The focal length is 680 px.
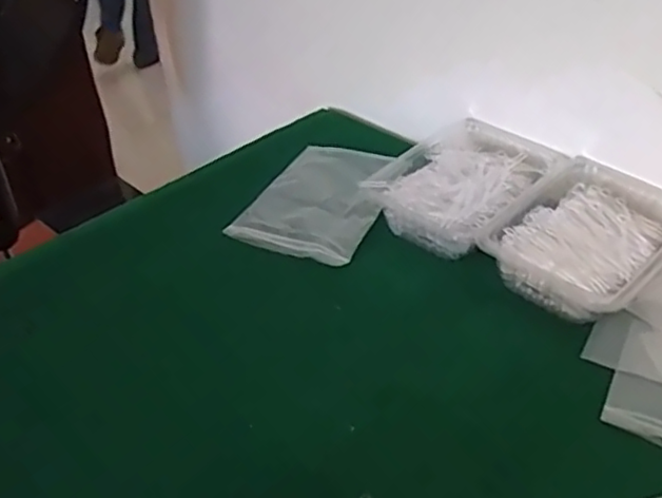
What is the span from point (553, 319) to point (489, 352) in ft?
0.229

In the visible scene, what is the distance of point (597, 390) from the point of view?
500 millimetres

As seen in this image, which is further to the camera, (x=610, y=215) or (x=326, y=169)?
(x=326, y=169)

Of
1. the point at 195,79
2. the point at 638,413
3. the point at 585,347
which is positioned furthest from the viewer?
the point at 195,79

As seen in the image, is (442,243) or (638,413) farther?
(442,243)

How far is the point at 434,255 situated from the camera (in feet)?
2.067

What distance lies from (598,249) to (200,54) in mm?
702

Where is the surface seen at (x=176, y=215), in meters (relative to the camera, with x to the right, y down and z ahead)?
(-0.149, -0.032, 0.654)

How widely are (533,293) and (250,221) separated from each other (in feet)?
0.909

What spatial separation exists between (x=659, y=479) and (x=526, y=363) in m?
0.121

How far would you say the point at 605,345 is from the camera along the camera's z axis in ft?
1.757

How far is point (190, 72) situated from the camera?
41.98 inches

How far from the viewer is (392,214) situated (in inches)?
25.41

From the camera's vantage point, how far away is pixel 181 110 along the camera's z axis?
109.8 centimetres

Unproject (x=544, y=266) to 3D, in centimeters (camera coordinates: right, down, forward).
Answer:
(17.7, 1.4, 56.1)

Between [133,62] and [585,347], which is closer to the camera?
[585,347]

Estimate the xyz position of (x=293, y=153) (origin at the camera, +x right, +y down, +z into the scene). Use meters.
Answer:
(-0.043, -0.109, 0.772)

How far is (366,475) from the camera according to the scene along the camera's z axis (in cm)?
45.0

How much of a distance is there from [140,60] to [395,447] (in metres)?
2.331

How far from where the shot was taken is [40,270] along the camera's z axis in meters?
0.593

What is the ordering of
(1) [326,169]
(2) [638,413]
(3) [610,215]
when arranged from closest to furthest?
(2) [638,413] → (3) [610,215] → (1) [326,169]

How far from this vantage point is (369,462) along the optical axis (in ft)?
1.501

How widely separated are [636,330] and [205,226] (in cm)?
39.2
